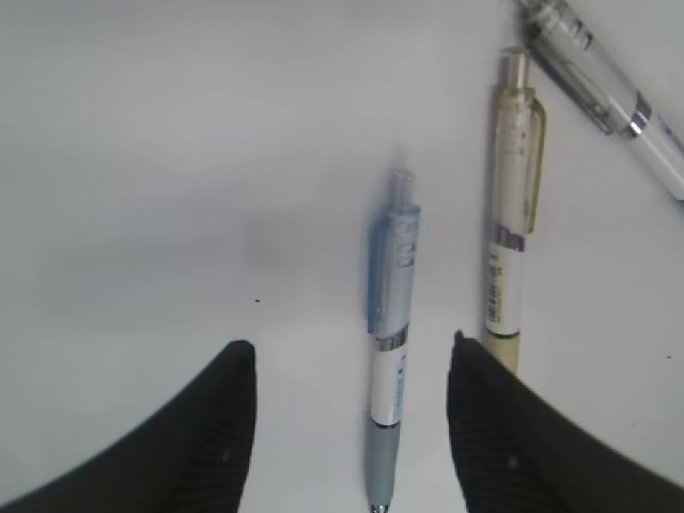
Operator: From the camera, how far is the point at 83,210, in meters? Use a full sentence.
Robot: The camera sees the point at 83,210 at a depth of 0.168 m.
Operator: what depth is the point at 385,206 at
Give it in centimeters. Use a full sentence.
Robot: Seen from the camera, the point at 385,206 lies at a depth of 17.4 cm.
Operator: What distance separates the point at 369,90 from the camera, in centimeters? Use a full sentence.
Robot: The point at 369,90 has a depth from the camera of 16.0 cm.
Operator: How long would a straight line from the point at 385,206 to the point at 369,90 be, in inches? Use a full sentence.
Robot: The actual distance between the point at 385,206 and the point at 369,90 is close to 1.5 in.
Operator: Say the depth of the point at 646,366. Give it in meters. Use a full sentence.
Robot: The point at 646,366 lies at roughly 0.205 m from the camera.
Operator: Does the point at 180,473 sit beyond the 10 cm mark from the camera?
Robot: No.
